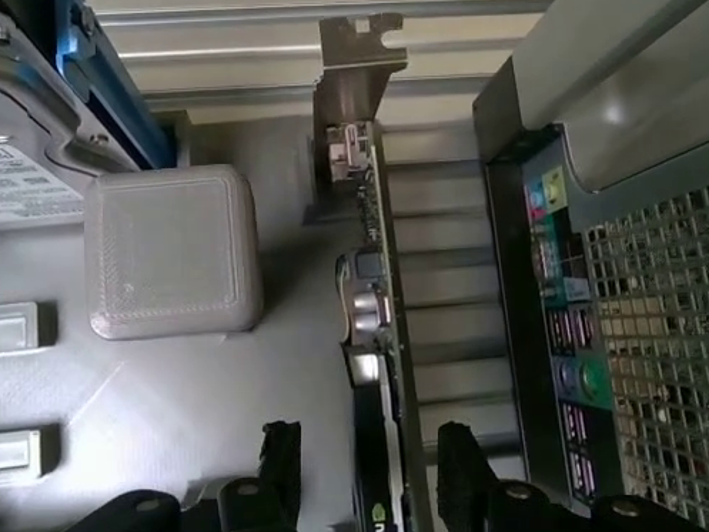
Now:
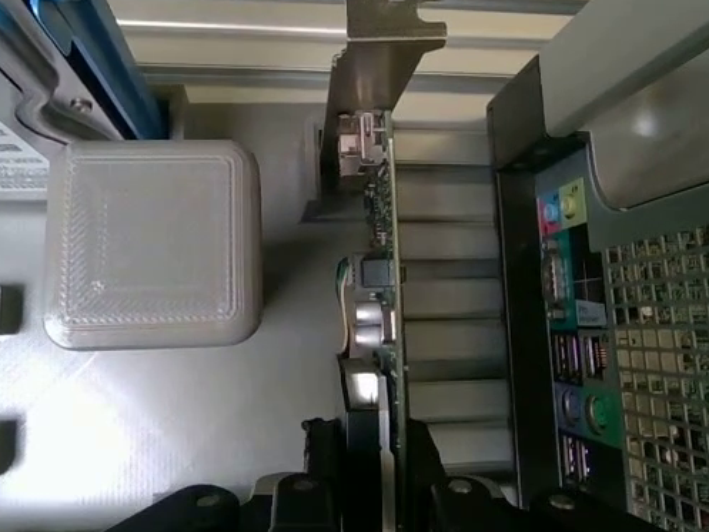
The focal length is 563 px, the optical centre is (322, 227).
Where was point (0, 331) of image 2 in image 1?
[40, 344]
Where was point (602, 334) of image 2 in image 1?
[588, 307]
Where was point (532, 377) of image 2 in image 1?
[530, 353]
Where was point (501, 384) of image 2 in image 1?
[503, 361]
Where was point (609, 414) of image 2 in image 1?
[599, 380]
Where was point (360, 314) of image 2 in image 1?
[357, 303]
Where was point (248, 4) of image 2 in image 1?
[243, 27]
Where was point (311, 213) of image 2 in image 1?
[311, 216]
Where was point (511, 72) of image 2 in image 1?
[492, 71]
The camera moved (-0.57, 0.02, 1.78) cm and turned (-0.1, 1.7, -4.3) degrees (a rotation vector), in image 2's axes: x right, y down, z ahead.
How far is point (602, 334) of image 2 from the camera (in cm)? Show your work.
Same point in image 1: (588, 307)
Lens distortion: small
Corrected for the turn = (588, 307) rotated by (0.1, -1.7, 4.3) degrees = (561, 324)
Disparity in x = 561 - 602 = -41 px
Pixels from centre = 561 - 322 = 239 px
Depth = (focal length · move right - pixels from centre · move ahead) / disparity = (563 · (-0.57) - 239 · 1.78) / (-41) = (-320.91 - 425.42) / (-41) = -746.33 / (-41) = 18.2 cm
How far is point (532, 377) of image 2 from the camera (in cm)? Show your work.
Same point in image 1: (530, 353)
Lens distortion: small
Corrected for the turn = (530, 353) rotated by (0.1, -1.7, 4.3) degrees = (501, 365)
Disparity in x = 501 - 532 = -31 px
Pixels from centre = 501 - 322 = 179 px
Depth = (focal length · move right - pixels from centre · move ahead) / disparity = (563 · (-0.57) - 179 · 1.78) / (-31) = (-320.91 - 318.62) / (-31) = -639.53 / (-31) = 20.6 cm
